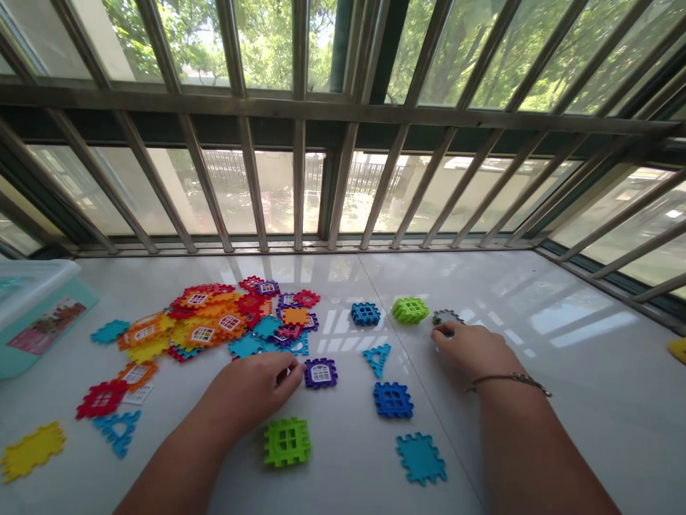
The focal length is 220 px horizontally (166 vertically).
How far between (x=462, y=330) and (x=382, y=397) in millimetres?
188

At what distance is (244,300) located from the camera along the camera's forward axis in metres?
0.46

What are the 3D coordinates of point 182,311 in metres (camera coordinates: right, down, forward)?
(-0.317, 0.138, 0.394)

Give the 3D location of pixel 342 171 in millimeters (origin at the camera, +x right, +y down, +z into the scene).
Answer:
(-4, -245, 487)

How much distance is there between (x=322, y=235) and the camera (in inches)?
27.08

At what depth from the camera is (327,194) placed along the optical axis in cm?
58.2

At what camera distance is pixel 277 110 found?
0.37m

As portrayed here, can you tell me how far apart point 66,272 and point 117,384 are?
10.43 inches

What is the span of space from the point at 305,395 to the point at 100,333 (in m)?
0.40

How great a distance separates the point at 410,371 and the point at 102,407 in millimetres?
470

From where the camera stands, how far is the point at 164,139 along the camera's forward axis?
55.4cm

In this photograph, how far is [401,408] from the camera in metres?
0.33

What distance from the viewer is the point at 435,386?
1.231ft

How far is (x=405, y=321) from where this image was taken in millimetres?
467

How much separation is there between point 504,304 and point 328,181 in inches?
38.69

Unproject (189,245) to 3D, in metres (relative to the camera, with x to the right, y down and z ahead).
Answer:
(-0.419, -0.043, 0.553)

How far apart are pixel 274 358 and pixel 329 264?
2.049ft

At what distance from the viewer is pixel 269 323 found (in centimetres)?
41.3
